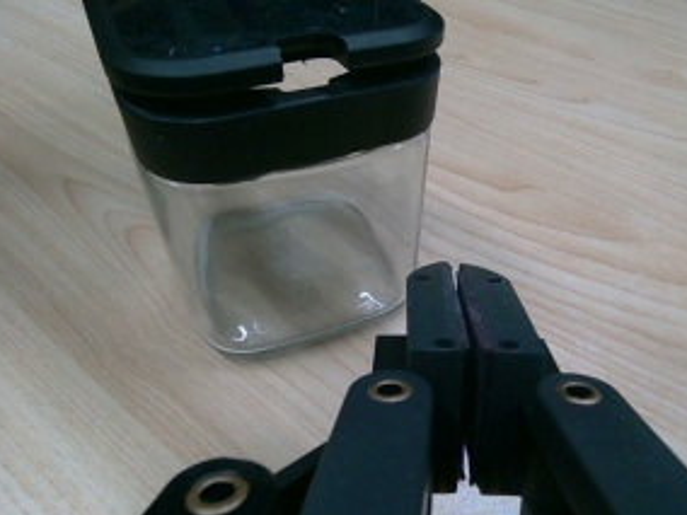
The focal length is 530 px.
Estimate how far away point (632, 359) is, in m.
0.17
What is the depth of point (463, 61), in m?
0.32
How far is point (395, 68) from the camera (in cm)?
11.7
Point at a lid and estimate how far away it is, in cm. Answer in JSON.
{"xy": [182, 47], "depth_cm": 10.1}
